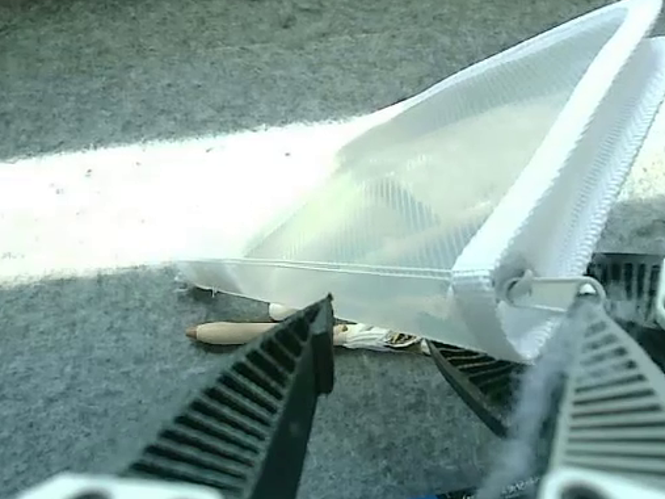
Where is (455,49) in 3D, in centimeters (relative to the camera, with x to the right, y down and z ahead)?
(8.4, -13.7, 40.0)

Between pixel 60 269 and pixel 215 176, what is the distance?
93mm

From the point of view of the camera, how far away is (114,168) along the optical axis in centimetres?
33.2

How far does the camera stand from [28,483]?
26.1cm

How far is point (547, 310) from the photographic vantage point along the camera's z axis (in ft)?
0.45

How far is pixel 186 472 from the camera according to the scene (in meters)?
0.09

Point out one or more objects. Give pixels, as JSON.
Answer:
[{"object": "white mesh pouch", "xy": [455, 173]}, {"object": "wooden pencil", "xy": [245, 334]}]

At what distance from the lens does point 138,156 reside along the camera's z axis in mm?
337

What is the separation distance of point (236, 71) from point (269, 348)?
28.8 cm

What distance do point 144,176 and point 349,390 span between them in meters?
0.16

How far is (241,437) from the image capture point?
9.4 cm

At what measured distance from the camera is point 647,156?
1.221 feet

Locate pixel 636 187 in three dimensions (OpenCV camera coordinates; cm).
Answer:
(18.7, -3.8, 36.1)

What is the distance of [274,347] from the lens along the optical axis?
120 millimetres

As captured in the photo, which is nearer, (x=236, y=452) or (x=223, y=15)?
(x=236, y=452)

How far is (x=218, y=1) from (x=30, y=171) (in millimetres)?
167

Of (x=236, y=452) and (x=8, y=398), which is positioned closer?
(x=236, y=452)

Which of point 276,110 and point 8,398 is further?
point 276,110
